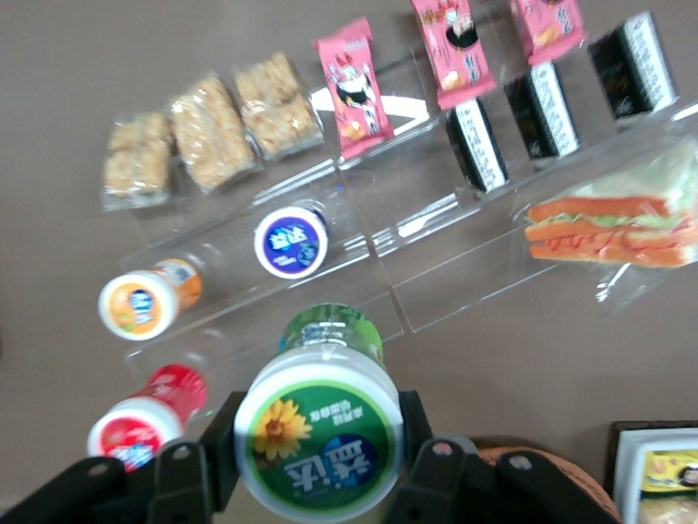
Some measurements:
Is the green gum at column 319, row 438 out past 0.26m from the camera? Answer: no
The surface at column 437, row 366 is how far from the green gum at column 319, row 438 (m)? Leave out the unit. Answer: 0.416
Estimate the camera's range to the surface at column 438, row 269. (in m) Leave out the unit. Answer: 0.500
